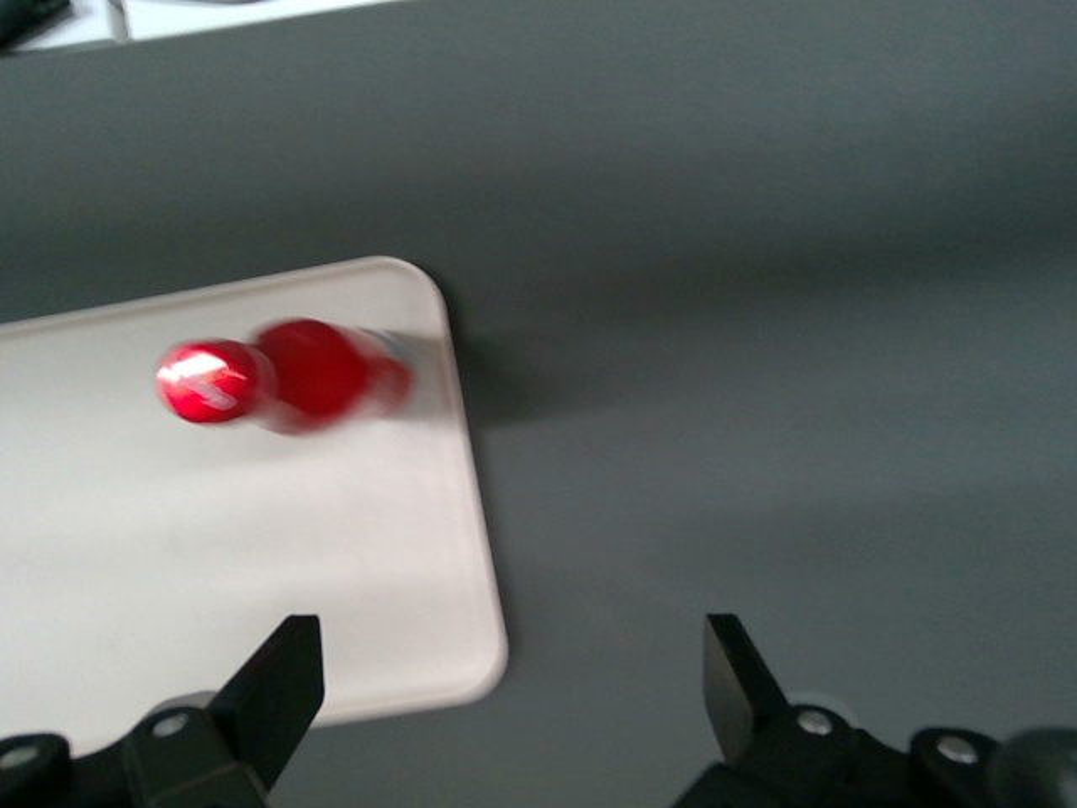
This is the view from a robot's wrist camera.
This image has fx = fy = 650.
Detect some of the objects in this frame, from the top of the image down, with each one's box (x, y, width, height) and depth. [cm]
- white tray: [0, 258, 507, 493], 39.1 cm
- red bottle: [157, 320, 255, 113], 24.6 cm

